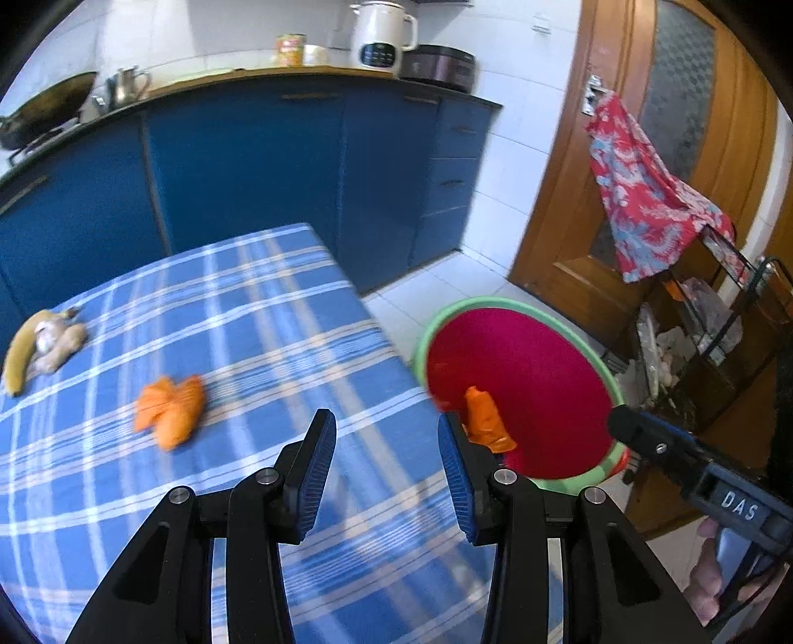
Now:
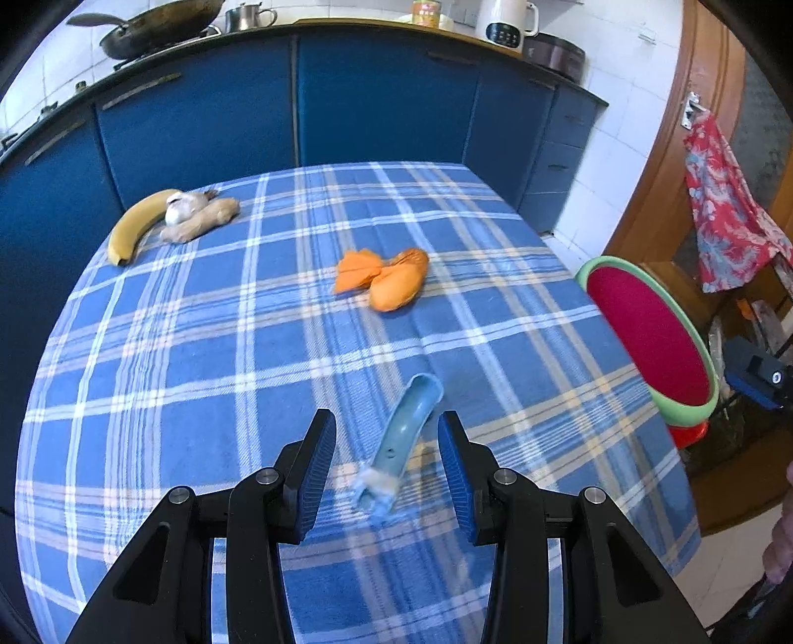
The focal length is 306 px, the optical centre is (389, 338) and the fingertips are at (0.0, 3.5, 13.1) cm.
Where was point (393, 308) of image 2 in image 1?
[171, 448]
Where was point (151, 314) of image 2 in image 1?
[37, 449]
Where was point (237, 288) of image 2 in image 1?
[83, 425]
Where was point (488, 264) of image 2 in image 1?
[283, 366]
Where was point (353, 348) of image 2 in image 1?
[150, 486]
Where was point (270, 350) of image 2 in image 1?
[103, 488]
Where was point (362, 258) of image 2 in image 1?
[154, 393]
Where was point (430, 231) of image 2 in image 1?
[233, 334]
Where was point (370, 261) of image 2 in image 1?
[159, 396]
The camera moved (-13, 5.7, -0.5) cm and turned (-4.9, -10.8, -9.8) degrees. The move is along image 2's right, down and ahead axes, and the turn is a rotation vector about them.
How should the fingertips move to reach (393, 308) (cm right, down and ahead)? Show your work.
In image 1: (171, 448)
Lens distortion: too large to triangulate
Estimated depth ≈ 20.1 cm
Right of the camera = (x − centre x) × depth / focal length = (393 − 389) × 20.1 / 306 = 0.3 cm
Down from the camera = (y − centre y) × depth / focal length = (308 − 338) × 20.1 / 306 = -2.0 cm
Offset = (right, down, depth) − fingertips = (0.3, -2.0, 20.1) − (0.0, 3.5, 13.1) = (0.3, -5.5, 7.0) cm
Between the fingers? no
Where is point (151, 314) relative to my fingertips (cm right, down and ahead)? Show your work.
In image 1: (37, 449)
Lens distortion: too large to triangulate
Estimated depth ≈ 19.6 cm
Right of the camera ≈ -19.6 cm
Down from the camera ≈ -2.0 cm
Offset = (right, down, depth) − fingertips = (-19.6, -2.0, 19.6) − (0.0, 3.5, 13.1) = (-19.6, -5.5, 6.5) cm
Between the fingers? no
